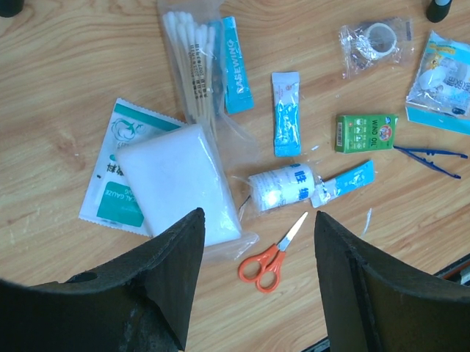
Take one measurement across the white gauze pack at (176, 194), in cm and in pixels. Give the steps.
Real span ~ 6.9 cm
Edge pixels: (140, 207), (225, 178)
Span in the image = sqrt((225 - 140)**2 + (207 - 178)**2) = 90 px
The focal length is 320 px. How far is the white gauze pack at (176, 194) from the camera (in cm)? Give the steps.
Distance = focal length * real span / span in the image = 320 * 6.9 / 90 = 24.5 cm
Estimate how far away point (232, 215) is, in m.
0.254
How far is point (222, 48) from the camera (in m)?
0.252
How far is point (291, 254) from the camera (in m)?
0.323
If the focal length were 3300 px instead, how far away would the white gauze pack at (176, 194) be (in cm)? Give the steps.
Distance = focal length * real span / span in the image = 3300 * 6.9 / 90 = 253.0 cm
